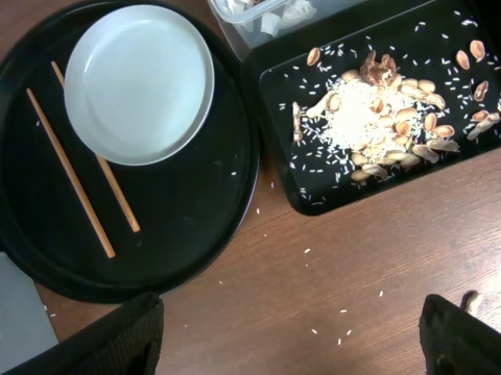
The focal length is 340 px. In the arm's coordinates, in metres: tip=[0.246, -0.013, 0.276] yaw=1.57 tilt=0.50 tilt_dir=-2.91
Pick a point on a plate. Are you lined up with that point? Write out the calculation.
Plate: at (140, 78)
Spot straight below the gripper: (323, 232)
Gap right in the picture ≈ -0.220 m
Gap up in the picture ≈ 0.183 m
Picture right, in the arm's axes = (cos(yaw), sin(yaw)) = (cos(1.57), sin(1.57)) = (0.001, 1.000)
Picture up, in the arm's axes = (-sin(yaw), cos(yaw)) = (-1.000, 0.001)
Move = gap right × picture right + gap up × picture up = -0.220 × (0.001, 1.000) + 0.183 × (-1.000, 0.001) = (-0.183, -0.220) m
New position = tip + move = (0.246, -0.013) + (-0.183, -0.220) = (0.063, -0.233) m
Length of the move = √((-0.183)² + (-0.220)²) = 0.286 m
Lined up (within 0.02 m)? 0.286 ≥ 0.02, so no
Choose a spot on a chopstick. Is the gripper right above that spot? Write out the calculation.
Chopstick: at (102, 163)
Spot straight below the gripper: (323, 232)
Gap right in the picture ≈ -0.266 m
Gap up in the picture ≈ 0.081 m
Picture right, in the arm's axes = (cos(yaw), sin(yaw)) = (cos(1.57), sin(1.57)) = (0.001, 1.000)
Picture up, in the arm's axes = (-sin(yaw), cos(yaw)) = (-1.000, 0.001)
Move = gap right × picture right + gap up × picture up = -0.266 × (0.001, 1.000) + 0.081 × (-1.000, 0.001) = (-0.081, -0.266) m
New position = tip + move = (0.246, -0.013) + (-0.081, -0.266) = (0.165, -0.279) m
Length of the move = √((-0.081)² + (-0.266)²) = 0.278 m
Lined up (within 0.02 m)? 0.278 ≥ 0.02, so no
